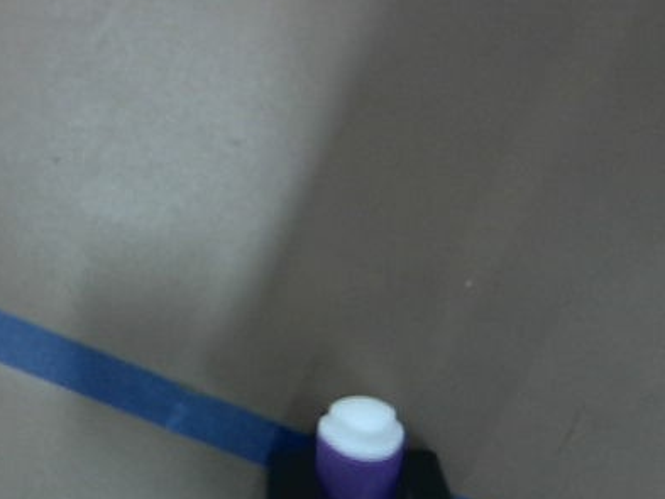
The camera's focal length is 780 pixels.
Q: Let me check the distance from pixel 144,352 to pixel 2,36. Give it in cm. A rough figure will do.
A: 6 centimetres
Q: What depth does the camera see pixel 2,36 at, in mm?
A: 127 millimetres
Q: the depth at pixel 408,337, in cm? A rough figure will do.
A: 15 centimetres
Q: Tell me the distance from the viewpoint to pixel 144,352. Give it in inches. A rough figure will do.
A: 6 inches
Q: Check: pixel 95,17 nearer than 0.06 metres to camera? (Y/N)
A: N
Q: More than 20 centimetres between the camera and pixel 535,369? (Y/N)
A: N
